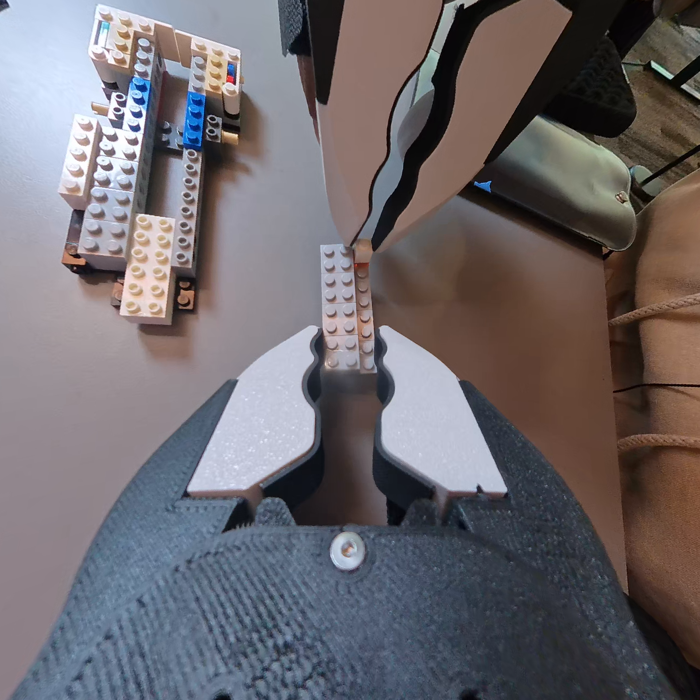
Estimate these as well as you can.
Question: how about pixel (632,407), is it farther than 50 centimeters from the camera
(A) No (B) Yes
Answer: (A)

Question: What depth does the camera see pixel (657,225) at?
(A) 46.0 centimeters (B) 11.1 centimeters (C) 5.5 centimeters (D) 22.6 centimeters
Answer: (D)

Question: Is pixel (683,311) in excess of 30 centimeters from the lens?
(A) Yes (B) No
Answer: (B)

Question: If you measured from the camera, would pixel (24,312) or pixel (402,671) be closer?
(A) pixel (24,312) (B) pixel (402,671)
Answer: (B)

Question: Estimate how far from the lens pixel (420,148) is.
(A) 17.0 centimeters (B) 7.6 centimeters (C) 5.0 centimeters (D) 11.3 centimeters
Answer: (D)

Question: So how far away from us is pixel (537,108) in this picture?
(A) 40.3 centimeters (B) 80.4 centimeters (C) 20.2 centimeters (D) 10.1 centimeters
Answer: (D)

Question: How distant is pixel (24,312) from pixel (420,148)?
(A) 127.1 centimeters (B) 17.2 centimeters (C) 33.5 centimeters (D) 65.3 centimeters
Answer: (B)

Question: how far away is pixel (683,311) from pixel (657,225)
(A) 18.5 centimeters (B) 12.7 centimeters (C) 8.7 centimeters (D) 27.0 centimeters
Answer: (C)

